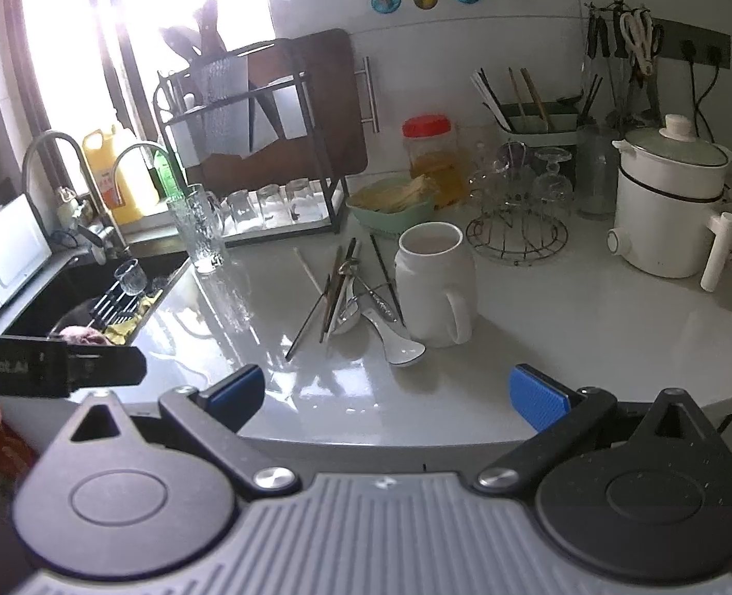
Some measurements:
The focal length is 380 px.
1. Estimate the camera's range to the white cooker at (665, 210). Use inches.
That's 14.1in.
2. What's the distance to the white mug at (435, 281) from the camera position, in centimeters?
Its depth is about 36.5cm.
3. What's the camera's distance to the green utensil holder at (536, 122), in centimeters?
That's 57.9cm.
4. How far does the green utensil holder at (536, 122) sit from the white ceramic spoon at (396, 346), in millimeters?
Best guess: 478mm.
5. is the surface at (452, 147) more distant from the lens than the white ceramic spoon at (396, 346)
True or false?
True
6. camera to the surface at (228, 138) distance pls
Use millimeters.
610mm or so.
